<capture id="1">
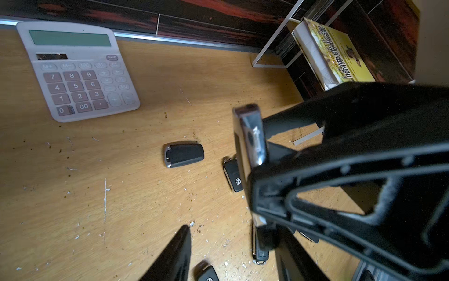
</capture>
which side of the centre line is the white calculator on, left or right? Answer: left
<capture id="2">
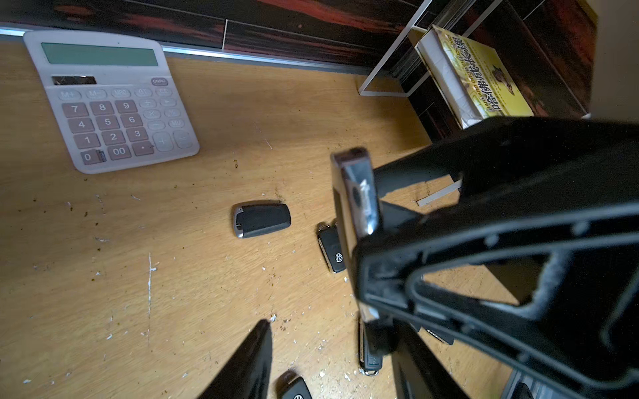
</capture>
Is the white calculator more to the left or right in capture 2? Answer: left
